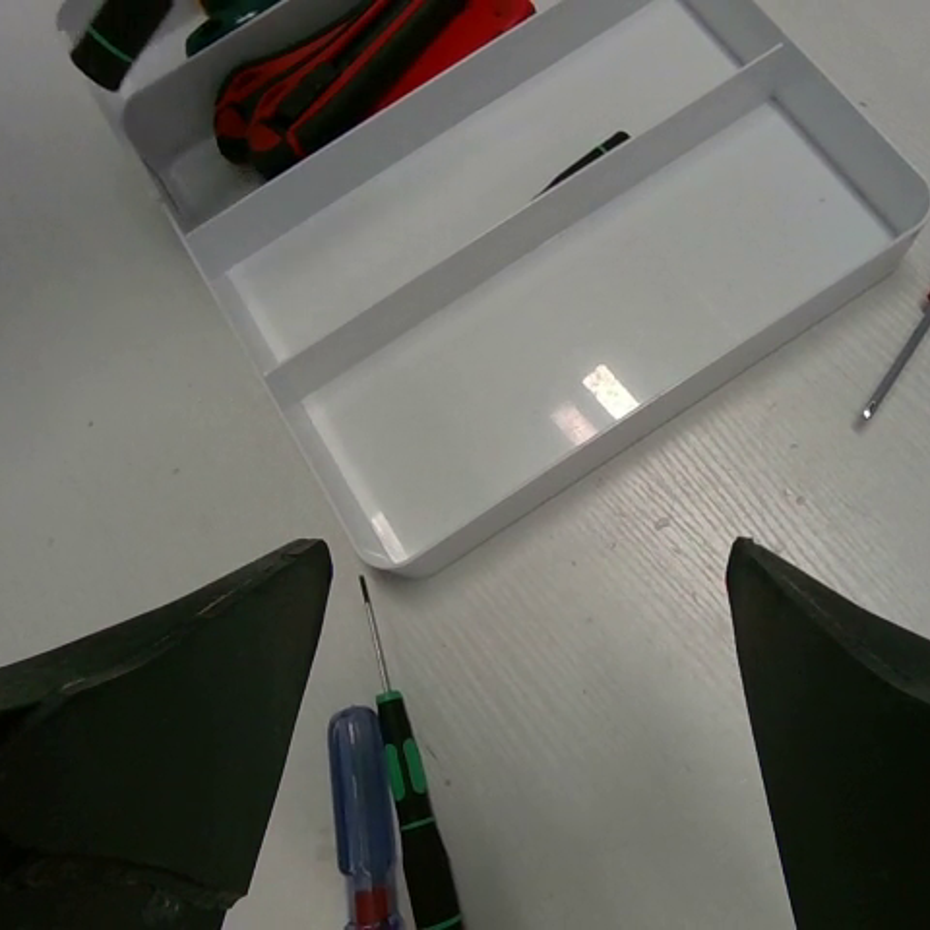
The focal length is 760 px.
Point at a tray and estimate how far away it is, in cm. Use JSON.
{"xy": [462, 340], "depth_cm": 33.9}
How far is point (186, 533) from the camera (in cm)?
33.5
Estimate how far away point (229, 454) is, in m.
0.342
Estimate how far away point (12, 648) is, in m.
0.332
